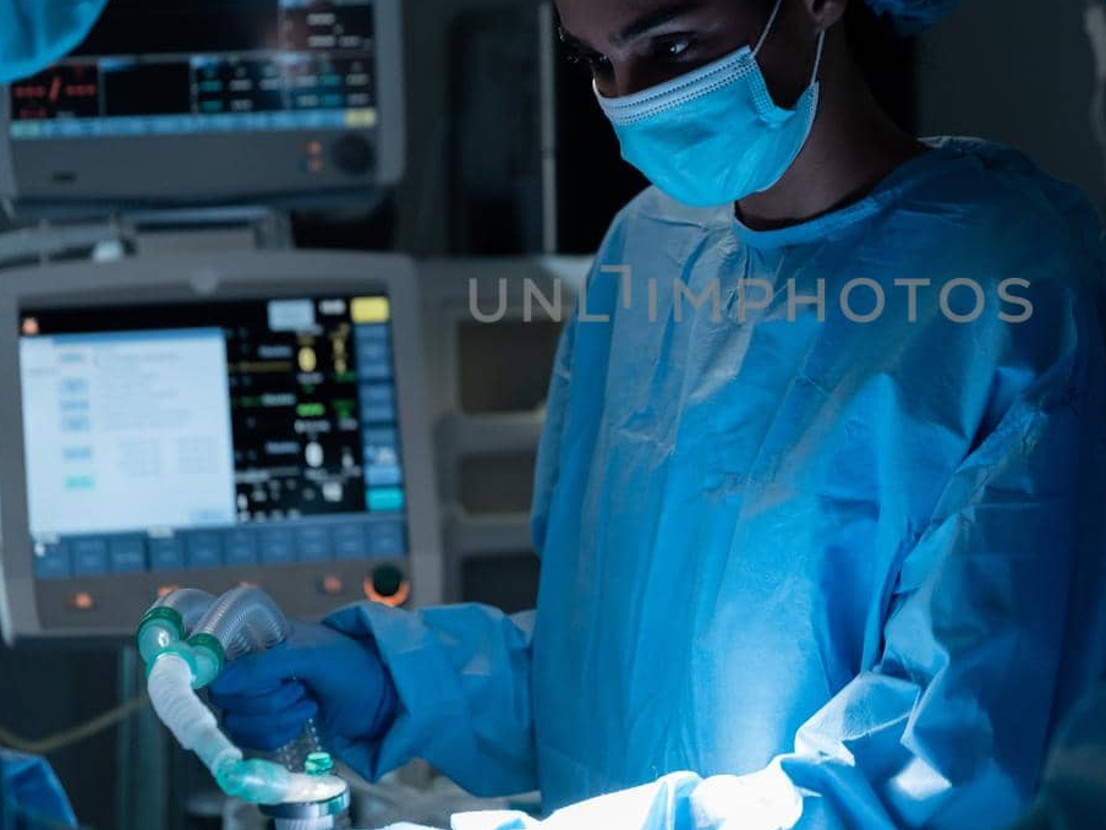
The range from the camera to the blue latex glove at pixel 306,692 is 1.6 meters.
